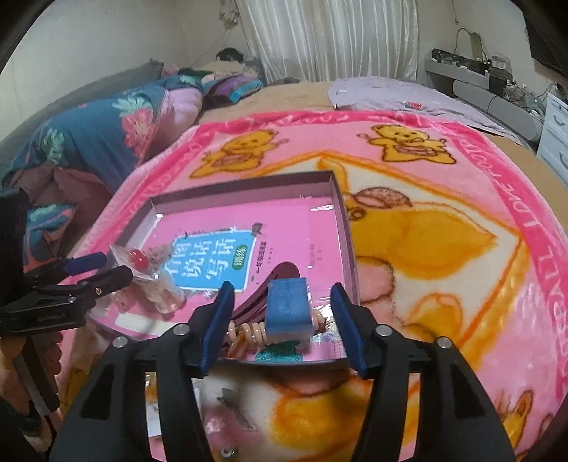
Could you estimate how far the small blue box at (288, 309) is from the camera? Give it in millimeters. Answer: It's 137 millimeters away.
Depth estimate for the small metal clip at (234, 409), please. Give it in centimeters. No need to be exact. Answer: The depth is 12 centimeters.
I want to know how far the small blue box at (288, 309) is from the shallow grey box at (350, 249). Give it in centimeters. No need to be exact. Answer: That's roughly 8 centimeters.
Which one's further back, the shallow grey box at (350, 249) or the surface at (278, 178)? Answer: The surface at (278, 178), by depth.
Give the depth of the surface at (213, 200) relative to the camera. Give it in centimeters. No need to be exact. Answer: I'd estimate 32 centimeters.
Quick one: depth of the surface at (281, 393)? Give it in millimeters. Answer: That's 132 millimeters.
